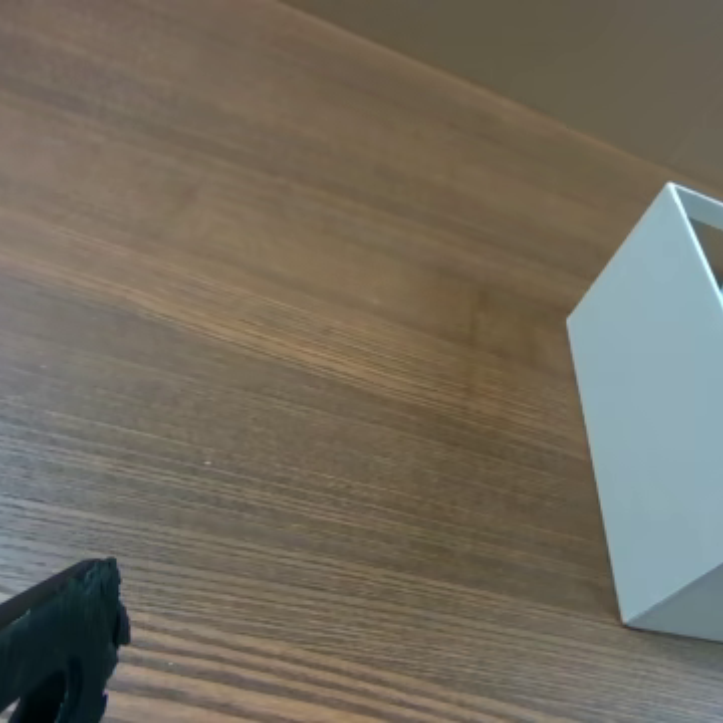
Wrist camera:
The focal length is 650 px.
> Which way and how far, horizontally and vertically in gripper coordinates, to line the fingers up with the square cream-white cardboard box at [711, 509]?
Right 10.1 cm; down 8.5 cm.
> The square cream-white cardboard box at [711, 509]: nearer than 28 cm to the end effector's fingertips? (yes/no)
Yes.
